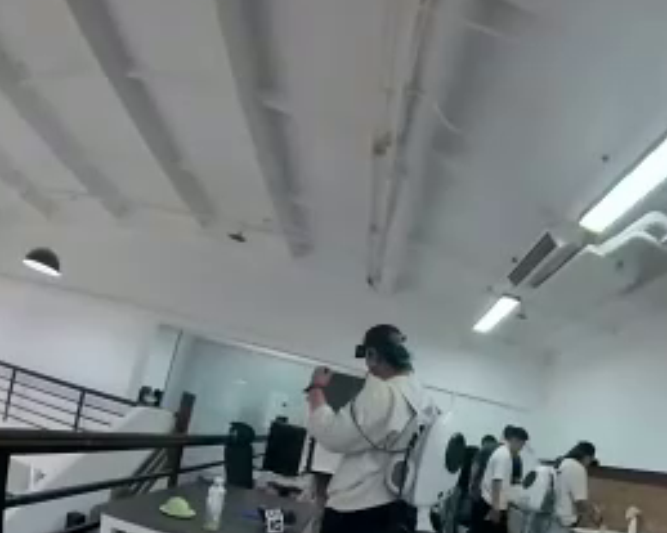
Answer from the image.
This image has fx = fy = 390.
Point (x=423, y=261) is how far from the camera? 4.945 m
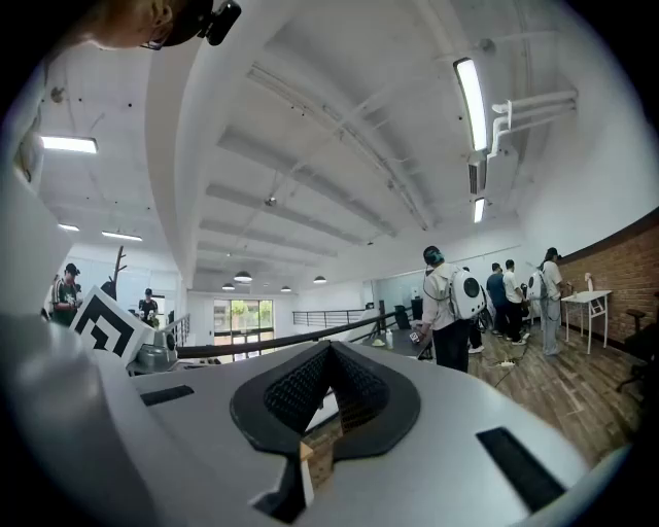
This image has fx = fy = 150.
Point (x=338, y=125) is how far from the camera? 1.332 m
